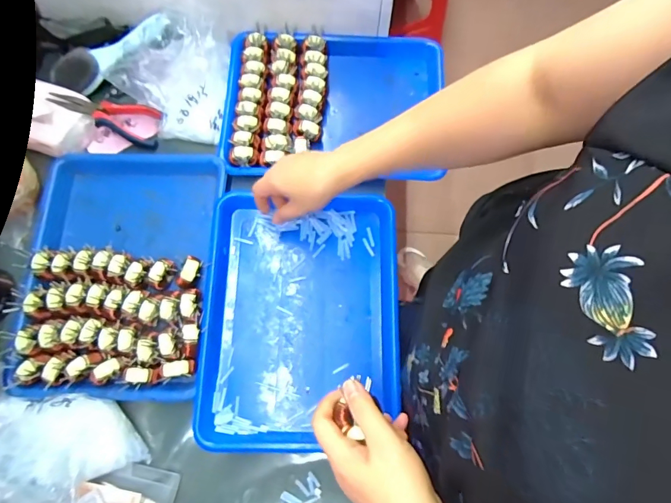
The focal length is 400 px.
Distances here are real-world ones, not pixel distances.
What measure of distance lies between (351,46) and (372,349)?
472mm

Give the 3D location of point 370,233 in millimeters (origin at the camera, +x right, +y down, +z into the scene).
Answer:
(49, -26, 573)

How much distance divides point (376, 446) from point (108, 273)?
1.322 ft

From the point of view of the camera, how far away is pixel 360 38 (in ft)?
2.102

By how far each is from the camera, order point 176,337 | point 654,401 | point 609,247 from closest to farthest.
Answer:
point 654,401 → point 609,247 → point 176,337

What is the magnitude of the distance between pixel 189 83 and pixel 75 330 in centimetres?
36.4

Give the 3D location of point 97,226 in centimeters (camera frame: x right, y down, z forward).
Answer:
(-33.8, -3.6, 57.2)

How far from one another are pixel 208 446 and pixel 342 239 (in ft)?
1.008

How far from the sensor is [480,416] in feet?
0.725

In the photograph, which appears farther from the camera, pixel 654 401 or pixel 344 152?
pixel 344 152

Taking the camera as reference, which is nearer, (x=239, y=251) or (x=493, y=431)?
(x=493, y=431)

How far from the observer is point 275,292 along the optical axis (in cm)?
55.0

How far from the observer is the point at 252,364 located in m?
0.522

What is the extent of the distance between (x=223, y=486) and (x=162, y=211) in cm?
37.9

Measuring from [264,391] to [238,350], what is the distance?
62 mm

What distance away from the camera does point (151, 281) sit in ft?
1.703

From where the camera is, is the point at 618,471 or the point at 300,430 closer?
the point at 618,471

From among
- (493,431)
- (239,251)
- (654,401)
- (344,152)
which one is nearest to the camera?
(654,401)

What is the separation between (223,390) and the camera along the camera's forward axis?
511 millimetres

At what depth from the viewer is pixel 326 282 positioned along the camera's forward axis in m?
0.559

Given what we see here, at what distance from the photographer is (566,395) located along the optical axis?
0.180 m

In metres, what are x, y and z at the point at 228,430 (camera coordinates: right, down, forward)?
(-0.131, 0.219, 0.493)

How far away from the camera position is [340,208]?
57.8 cm
